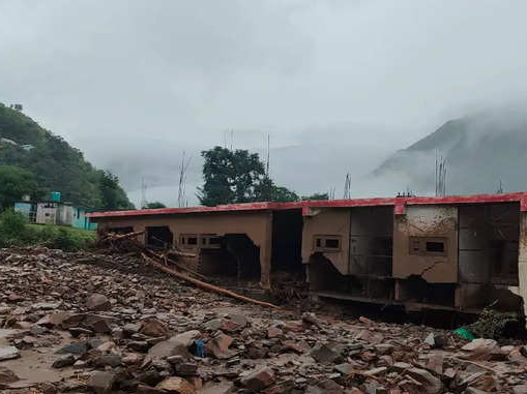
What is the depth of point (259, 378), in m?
5.016
